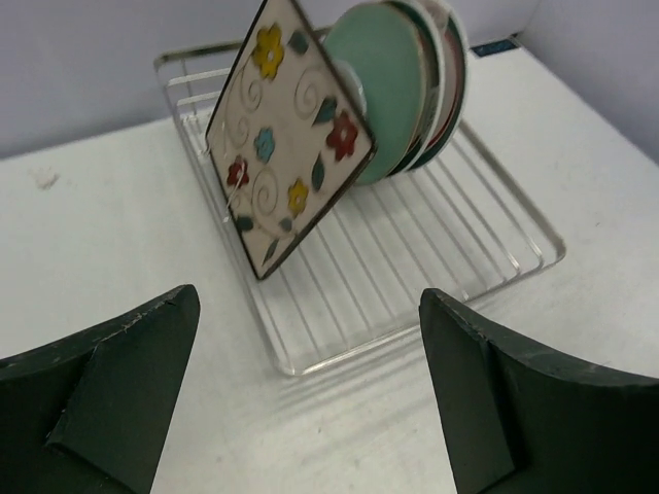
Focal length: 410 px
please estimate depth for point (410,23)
It's about 39.7 cm away.
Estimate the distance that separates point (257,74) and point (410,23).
They're about 16.0 cm apart.
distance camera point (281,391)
That's 39.9 cm.
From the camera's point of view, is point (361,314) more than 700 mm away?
No.
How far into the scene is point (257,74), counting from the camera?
It's 40.8 cm away.
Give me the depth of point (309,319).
It's about 43.9 cm away.
